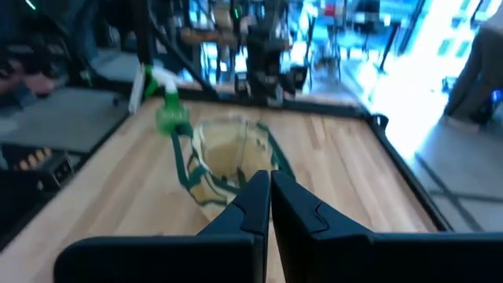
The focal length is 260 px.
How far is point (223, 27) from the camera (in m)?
1.68
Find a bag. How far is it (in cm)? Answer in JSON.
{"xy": [236, 149], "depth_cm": 50.9}
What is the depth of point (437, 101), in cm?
337.9
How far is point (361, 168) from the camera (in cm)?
62.9
